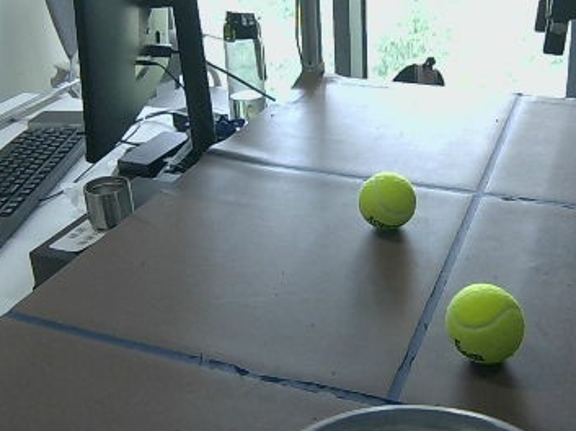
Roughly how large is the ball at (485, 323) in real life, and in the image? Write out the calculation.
True size ≈ 6.7 cm
Edge pixels: (456, 294), (514, 351)
Size in the image = √((514 - 456)² + (351 - 294)²) = 81 px
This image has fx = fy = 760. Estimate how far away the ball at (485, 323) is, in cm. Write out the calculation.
Depth = focal length × true size / size in the image = 760 × 6.7 / 81 = 62.9 cm
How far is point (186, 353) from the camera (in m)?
0.689
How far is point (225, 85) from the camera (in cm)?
142.5
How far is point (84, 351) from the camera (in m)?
0.694
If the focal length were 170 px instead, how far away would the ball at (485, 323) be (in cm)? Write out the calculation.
Depth = focal length × true size / size in the image = 170 × 6.7 / 81 = 14.1 cm
